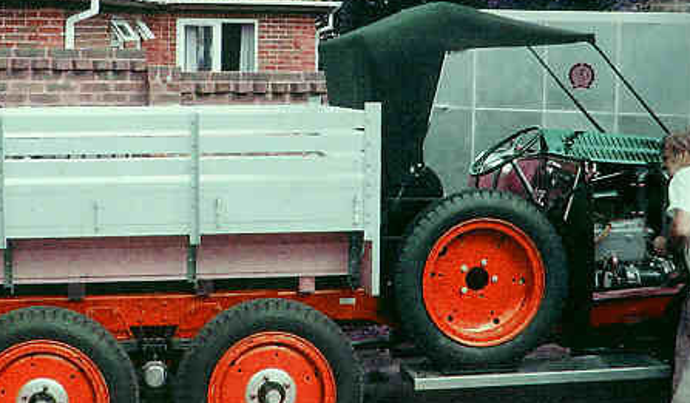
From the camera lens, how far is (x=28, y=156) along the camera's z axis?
6312 mm

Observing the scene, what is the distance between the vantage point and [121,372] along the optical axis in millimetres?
6002

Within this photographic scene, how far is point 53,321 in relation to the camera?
598 cm

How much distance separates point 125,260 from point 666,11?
24.9 ft

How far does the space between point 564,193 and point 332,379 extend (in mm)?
1850

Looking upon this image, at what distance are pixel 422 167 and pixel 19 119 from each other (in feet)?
7.66

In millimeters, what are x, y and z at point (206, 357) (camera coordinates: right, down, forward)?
(-699, 785, 6056)

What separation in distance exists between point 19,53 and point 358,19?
2081cm

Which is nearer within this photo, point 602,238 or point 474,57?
point 602,238

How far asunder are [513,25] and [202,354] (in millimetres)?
2576

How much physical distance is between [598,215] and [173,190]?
2595 mm

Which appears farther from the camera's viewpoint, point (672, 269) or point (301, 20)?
point (301, 20)

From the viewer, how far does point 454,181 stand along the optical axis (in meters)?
10.8

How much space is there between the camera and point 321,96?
10423 millimetres

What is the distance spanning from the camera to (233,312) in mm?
6130

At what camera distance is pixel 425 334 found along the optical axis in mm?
6342

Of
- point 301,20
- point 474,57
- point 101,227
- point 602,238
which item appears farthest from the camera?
point 301,20

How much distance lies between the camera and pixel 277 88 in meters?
10.3

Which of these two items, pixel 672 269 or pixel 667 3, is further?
pixel 667 3

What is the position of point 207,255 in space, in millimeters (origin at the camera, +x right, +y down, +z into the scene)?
(-709, 279, 6210)

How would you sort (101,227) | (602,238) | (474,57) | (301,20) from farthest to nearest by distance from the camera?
(301,20)
(474,57)
(602,238)
(101,227)

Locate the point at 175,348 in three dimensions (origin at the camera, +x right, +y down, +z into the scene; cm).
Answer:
(-93, 81, 662)

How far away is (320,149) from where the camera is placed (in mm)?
6211
